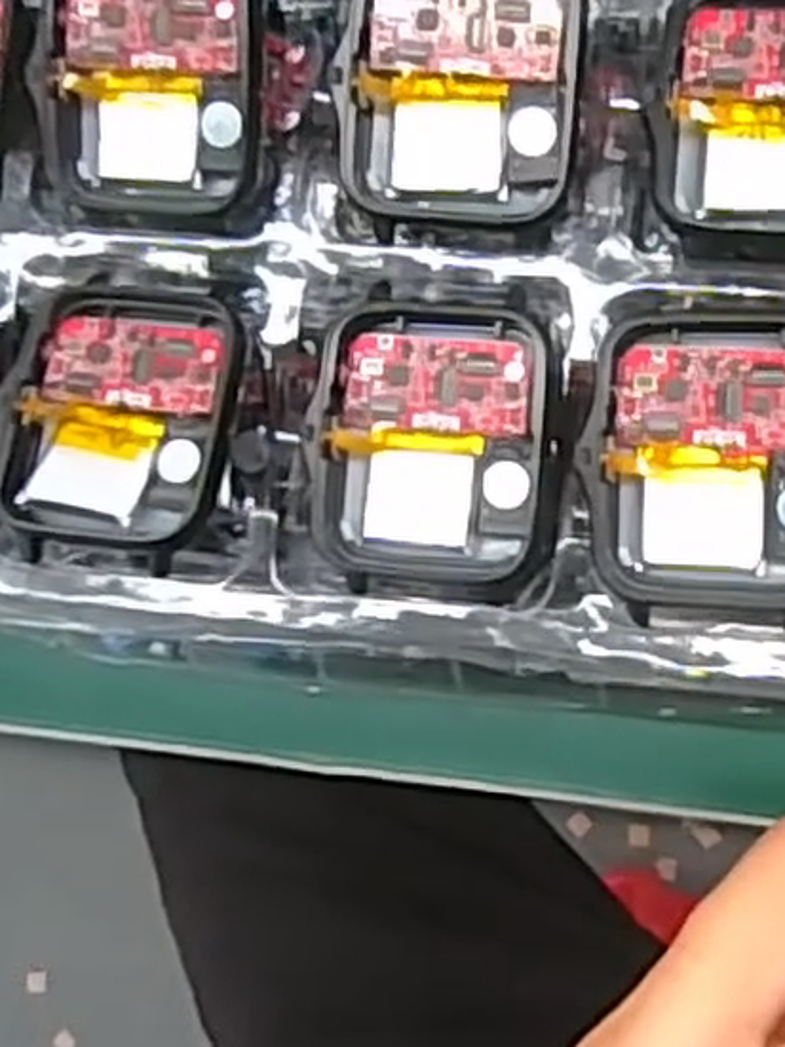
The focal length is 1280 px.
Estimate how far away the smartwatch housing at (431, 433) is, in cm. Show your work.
Edge pixels: (421, 308), (421, 587)
Real span ≈ 4.5 cm
Span in pixels = 587 − 308 = 279 px
Depth = focal length × real span / span in pixels = 1280 × 4.5 / 279 = 20.6 cm
